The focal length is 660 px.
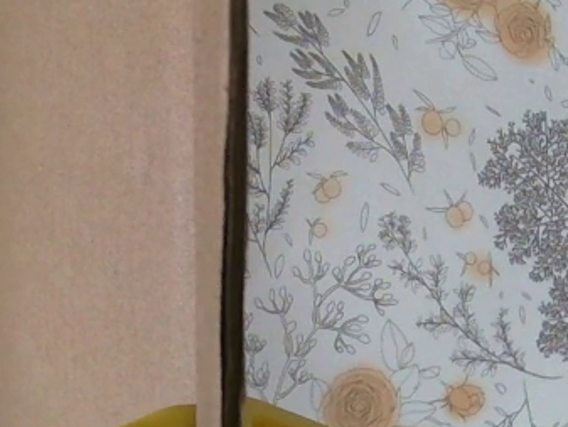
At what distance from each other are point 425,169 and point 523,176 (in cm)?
5.4

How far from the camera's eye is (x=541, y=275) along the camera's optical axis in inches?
13.96

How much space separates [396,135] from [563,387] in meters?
0.161

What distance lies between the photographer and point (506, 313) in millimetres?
350

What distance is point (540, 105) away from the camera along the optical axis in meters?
0.346

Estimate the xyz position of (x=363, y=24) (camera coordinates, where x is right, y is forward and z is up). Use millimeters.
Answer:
(37, 314, 89)

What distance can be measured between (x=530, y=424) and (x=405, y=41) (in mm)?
206

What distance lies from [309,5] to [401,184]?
0.315 ft

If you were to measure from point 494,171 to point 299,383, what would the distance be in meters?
0.142

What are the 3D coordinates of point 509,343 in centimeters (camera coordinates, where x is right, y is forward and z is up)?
(11.3, 35.3, -6.5)

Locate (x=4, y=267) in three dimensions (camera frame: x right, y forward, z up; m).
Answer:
(-0.099, 0.225, -0.019)

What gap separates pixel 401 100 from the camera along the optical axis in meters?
0.323

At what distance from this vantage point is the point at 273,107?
0.305 metres

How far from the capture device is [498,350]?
1.151ft

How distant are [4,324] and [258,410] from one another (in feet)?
0.567

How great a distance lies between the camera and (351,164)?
318mm

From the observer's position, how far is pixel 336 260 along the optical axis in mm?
320

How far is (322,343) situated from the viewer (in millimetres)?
322
